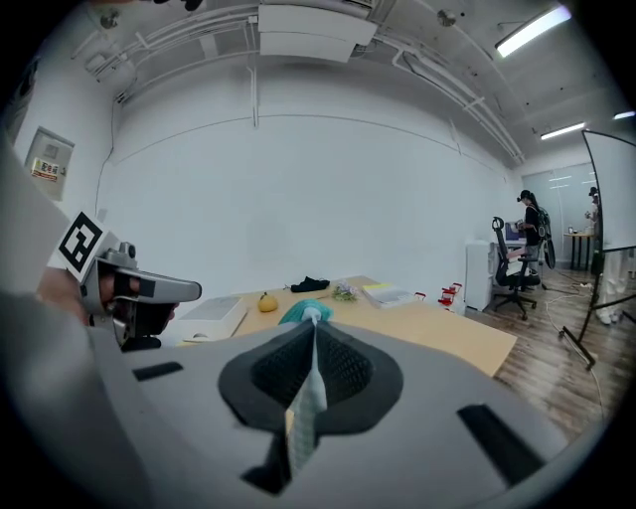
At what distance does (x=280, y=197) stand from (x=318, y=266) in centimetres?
56.8

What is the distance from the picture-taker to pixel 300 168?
1031 mm

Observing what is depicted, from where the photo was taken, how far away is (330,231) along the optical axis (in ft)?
3.577

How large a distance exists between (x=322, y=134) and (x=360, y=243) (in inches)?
37.29

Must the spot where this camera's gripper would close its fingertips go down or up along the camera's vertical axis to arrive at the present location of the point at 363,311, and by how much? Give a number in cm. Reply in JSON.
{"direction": "down", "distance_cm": 20.4}

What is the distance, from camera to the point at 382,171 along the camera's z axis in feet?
3.833

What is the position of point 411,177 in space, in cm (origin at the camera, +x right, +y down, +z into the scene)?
(91.7, -70.7, 123.8)

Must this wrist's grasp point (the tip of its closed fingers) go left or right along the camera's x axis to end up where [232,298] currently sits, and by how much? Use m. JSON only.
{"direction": "left", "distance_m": 0.404}

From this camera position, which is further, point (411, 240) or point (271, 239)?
point (411, 240)

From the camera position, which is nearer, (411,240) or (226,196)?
(226,196)

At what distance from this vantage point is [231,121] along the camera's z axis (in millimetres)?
910

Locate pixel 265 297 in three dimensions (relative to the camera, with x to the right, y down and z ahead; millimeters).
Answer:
(-250, 230, 681)

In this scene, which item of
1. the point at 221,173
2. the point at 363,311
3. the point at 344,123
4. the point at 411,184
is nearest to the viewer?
the point at 363,311

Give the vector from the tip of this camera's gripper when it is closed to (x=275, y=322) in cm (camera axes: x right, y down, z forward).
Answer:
(-16.4, 24.4, 45.8)

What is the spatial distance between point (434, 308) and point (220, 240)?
1266mm

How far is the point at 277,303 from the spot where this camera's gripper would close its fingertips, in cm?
66.5

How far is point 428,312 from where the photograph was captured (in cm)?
47.0

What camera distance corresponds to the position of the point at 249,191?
96.5 cm

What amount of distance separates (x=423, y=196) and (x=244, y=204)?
5.293ft

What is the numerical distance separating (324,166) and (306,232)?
0.533 metres

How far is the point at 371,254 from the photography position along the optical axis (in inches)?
45.81

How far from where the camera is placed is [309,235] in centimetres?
106.0

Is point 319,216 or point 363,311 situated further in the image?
point 319,216

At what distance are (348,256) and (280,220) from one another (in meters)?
0.567

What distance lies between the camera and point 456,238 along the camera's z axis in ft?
4.554

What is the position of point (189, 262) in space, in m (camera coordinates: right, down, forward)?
(-0.932, 0.095, 0.891)

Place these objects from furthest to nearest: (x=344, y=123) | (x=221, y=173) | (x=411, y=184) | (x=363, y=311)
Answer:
(x=411, y=184) > (x=344, y=123) > (x=221, y=173) > (x=363, y=311)
